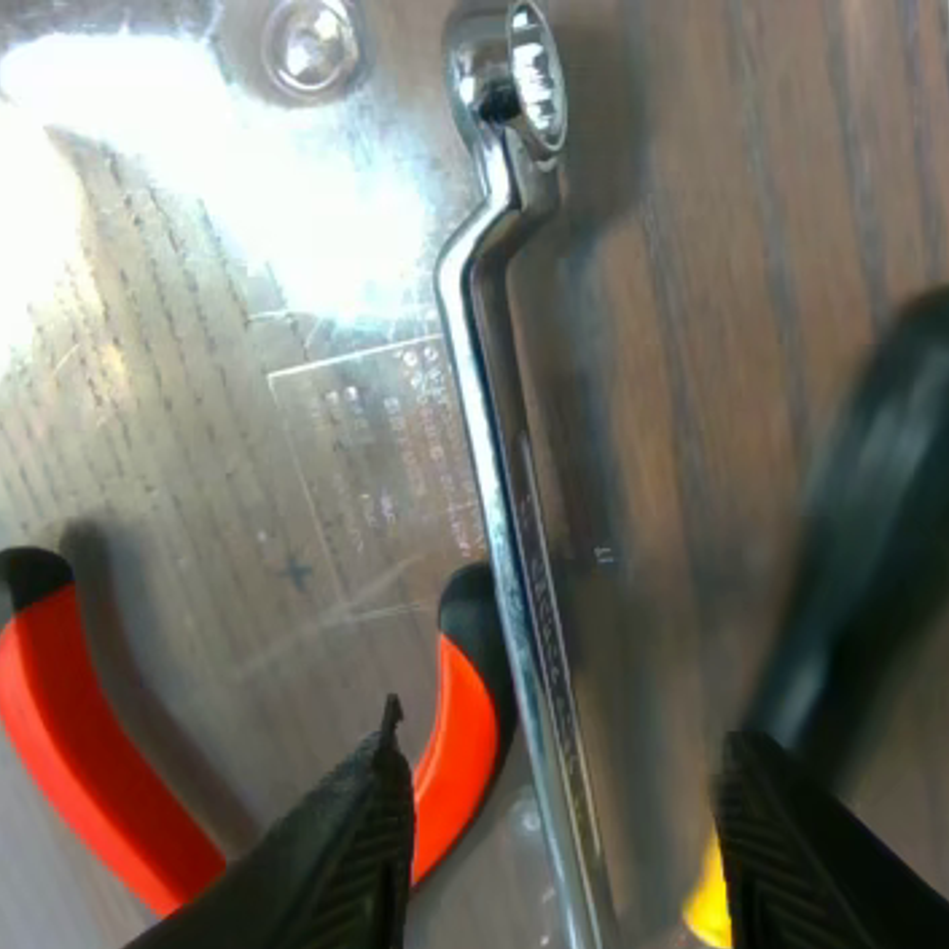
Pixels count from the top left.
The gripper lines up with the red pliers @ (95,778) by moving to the left.
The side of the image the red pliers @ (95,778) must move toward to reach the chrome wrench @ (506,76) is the right.
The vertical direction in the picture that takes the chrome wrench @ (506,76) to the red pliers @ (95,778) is down.
